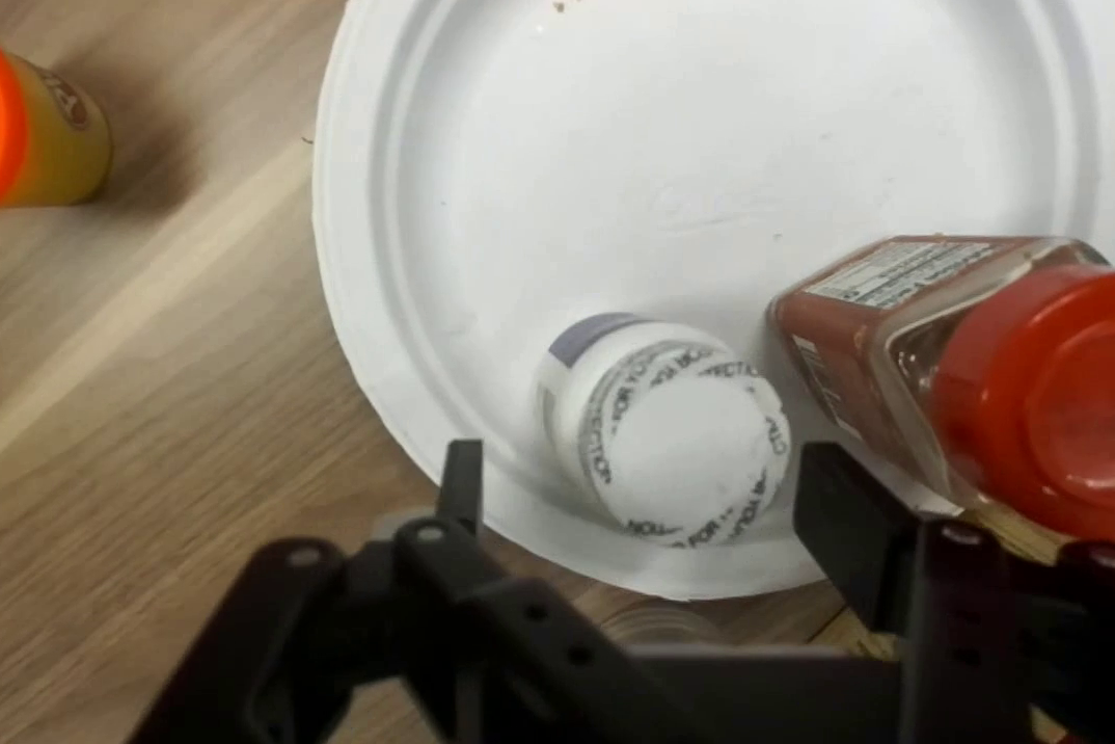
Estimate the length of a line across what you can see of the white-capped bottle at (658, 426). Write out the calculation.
Physical span ≈ 4.0 cm
Edges: (587, 502), (732, 349)
Span in pixels = √((732 - 587)² + (502 - 349)²) = 211 px
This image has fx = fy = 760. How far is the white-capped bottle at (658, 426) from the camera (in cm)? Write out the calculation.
Depth = focal length × physical span / span in pixels = 760 × 4.0 / 211 = 14.4 cm
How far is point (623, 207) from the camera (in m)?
0.22
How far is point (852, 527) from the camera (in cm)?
13.9
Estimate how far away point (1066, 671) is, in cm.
11.3
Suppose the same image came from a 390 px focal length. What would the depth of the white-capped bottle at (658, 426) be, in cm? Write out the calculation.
Depth = focal length × physical span / span in pixels = 390 × 4.0 / 211 = 7.4 cm
